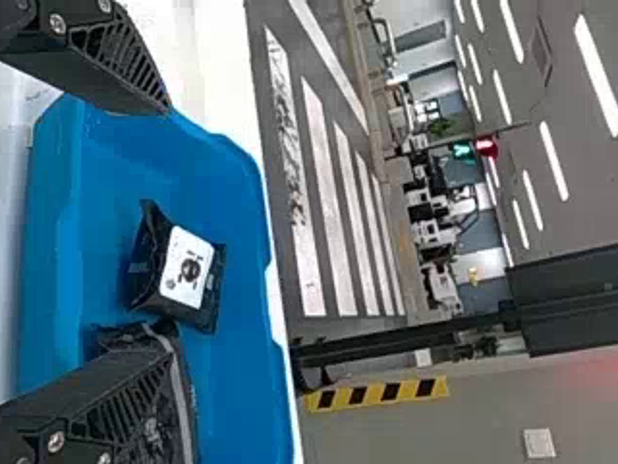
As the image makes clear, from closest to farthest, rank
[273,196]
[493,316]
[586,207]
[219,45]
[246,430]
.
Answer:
[246,430] < [219,45] < [493,316] < [273,196] < [586,207]

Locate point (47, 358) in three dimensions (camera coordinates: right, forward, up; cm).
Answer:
(-14.4, 23.4, -7.0)

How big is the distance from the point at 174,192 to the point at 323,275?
282.5 centimetres

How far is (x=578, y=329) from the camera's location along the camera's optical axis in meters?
1.449

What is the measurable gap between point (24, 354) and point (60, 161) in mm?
115

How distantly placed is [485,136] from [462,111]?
58.61 inches

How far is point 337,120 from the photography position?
4918 mm

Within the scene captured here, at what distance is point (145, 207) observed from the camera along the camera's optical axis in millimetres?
337

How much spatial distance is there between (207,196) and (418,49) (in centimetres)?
872.2

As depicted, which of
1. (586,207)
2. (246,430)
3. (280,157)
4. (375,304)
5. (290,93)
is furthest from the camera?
(586,207)

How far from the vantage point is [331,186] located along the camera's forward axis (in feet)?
13.323

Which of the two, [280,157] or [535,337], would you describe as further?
[280,157]

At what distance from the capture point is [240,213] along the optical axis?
1.502 ft

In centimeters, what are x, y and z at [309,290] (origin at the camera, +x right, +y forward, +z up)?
(0.9, 289.7, -40.6)

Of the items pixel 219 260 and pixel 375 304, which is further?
pixel 375 304

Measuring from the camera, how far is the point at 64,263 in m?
0.242

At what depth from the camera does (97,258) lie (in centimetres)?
33.1

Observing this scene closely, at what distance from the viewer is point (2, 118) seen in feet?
0.944

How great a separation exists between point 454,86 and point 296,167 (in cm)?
611.0

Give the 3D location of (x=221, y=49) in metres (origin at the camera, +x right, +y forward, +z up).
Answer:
(-0.131, 0.631, 0.274)

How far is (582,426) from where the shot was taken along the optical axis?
1.920 m

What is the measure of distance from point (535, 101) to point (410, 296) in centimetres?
354.9

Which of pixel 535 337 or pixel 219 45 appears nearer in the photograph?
pixel 219 45
